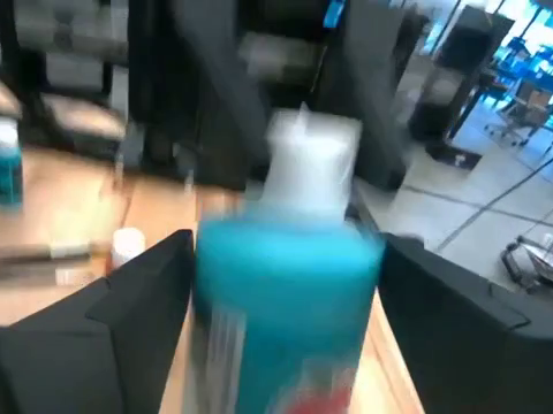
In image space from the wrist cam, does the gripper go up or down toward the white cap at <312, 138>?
up

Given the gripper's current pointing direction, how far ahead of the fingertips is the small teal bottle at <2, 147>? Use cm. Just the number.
30.0

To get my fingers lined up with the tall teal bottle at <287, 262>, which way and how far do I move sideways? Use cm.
left 0.4

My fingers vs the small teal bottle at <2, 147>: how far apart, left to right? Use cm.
left 28.3

